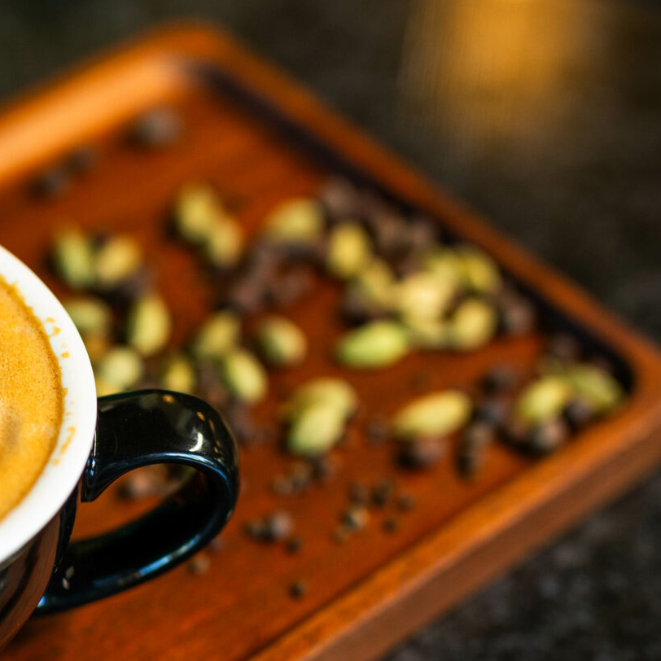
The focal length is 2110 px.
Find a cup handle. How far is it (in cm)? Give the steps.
Location: (167, 520)
Edge pixels: (63, 610), (203, 401)
Span in the image = √((203 - 63)² + (610 - 401)²) = 252 px
Physical span ≈ 4.2 cm
Distance = focal length · physical span / span in the image = 2110 · 4.2 / 252 = 35.2 cm
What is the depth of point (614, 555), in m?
0.419
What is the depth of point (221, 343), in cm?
43.1
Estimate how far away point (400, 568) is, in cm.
38.6
